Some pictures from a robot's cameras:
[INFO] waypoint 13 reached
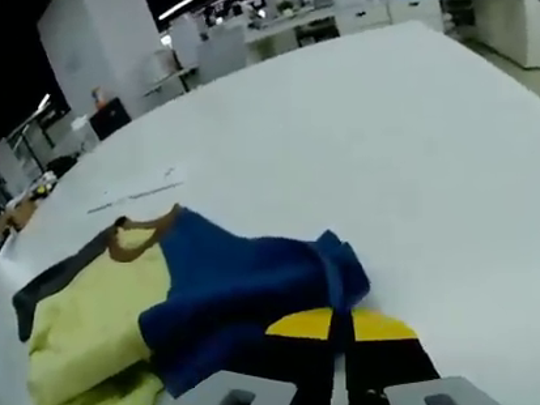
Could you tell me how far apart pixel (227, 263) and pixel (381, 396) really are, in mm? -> 151 millimeters
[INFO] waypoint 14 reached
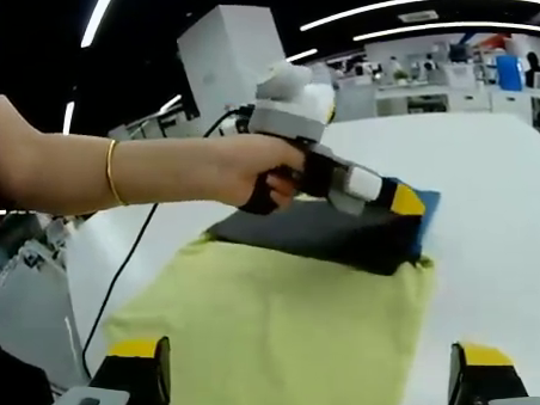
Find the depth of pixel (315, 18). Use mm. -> 4143 millimeters
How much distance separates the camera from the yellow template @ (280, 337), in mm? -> 188 millimeters
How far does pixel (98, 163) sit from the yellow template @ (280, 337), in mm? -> 203 millimeters
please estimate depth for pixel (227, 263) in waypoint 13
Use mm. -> 193 millimeters
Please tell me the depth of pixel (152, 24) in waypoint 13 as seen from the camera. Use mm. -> 2671 millimeters
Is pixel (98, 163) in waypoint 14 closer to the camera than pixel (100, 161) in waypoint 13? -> yes
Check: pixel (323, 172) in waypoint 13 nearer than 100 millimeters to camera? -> no
